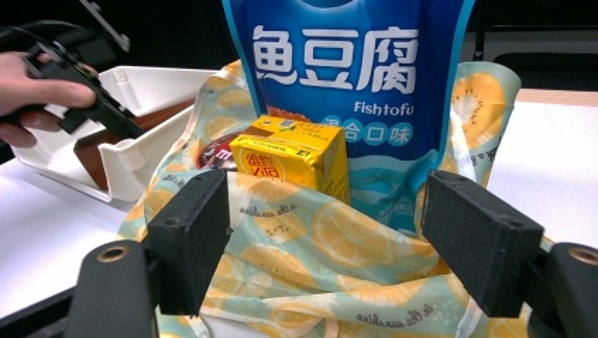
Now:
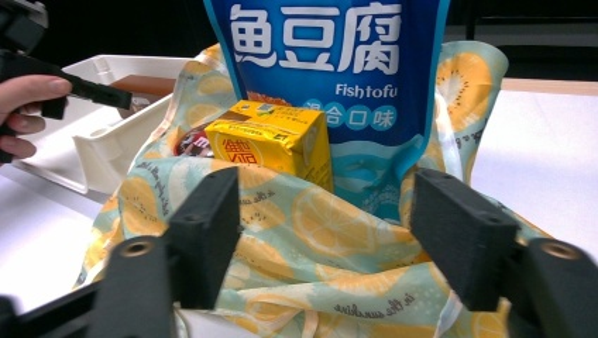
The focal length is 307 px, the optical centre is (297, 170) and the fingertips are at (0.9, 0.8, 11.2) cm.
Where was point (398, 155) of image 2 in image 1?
[413, 169]
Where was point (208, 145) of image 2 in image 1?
[229, 158]
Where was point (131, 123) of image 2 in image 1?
[154, 135]
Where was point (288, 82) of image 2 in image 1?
[308, 99]
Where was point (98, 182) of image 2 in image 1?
[121, 191]
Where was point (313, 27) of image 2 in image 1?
[333, 48]
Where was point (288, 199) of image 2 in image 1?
[310, 212]
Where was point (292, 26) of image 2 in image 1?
[313, 46]
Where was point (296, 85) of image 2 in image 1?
[316, 102]
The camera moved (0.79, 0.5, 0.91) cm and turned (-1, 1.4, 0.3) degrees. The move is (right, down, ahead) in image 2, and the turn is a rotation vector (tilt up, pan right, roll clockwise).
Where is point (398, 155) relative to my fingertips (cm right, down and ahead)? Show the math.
In image 1: (413, 169)
Lens distortion: small
With the camera's turn undone = (413, 169) rotated by (1, -1.4, -0.3) degrees = (405, 163)
Shift in y = 163 - 155 = 8 px, too small to triangulate
Estimated depth: about 19.7 cm
Right of the camera = (x - centre x) * depth / focal length = (398 - 297) * 19.7 / 307 = 6.5 cm
Down from the camera = (y - centre y) * depth / focal length = (155 - 170) * 19.7 / 307 = -1.0 cm
Offset = (right, down, depth) - fingertips = (6.5, -1.0, 19.7) - (0.9, 0.8, 11.2) = (5.6, -1.8, 8.5) cm
Would closing now pinch that exact spot? no
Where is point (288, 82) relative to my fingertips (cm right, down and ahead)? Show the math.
In image 1: (308, 99)
Lens distortion: small
With the camera's turn undone = (308, 99) rotated by (1, -1.4, -0.3) degrees = (300, 93)
Shift in x = 300 - 288 = 12 px
Pixels from centre = 300 - 297 = 3 px
Depth = (focal length * move right - pixels from centre * move ahead) / shift = (307 * 0.79 - 3 * 0.91) / 12 = (242.53 - 2.73) / 12 = 239.8 / 12 = 20.0 cm
Right of the camera = (x - centre x) * depth / focal length = (288 - 297) * 20.0 / 307 = -0.6 cm
Down from the camera = (y - centre y) * depth / focal length = (82 - 170) * 20.0 / 307 = -5.7 cm
Offset = (right, down, depth) - fingertips = (-0.6, -5.7, 20.0) - (0.9, 0.8, 11.2) = (-1.5, -6.5, 8.8) cm
Would closing now pinch that exact spot? no
